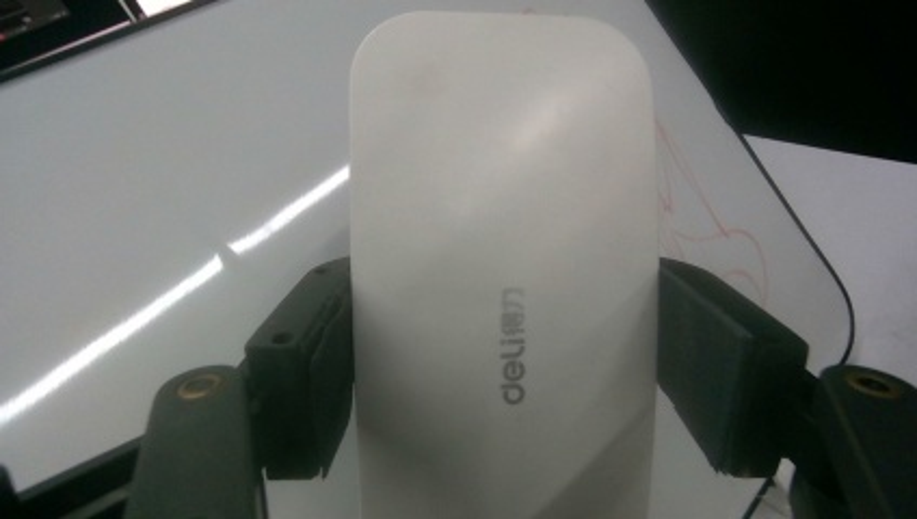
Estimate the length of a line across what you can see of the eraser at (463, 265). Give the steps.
Physical span: about 5.9 cm
Edges: (353, 265), (656, 265)
Span in pixels = 656 - 353 = 303 px
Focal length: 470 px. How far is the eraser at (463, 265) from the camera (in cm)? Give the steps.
Depth = focal length * physical span / span in pixels = 470 * 5.9 / 303 = 9.2 cm
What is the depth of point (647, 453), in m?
0.093
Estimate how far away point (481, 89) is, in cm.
9.0
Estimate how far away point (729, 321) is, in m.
0.072
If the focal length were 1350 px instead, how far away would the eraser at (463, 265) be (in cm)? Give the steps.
Depth = focal length * physical span / span in pixels = 1350 * 5.9 / 303 = 26.3 cm
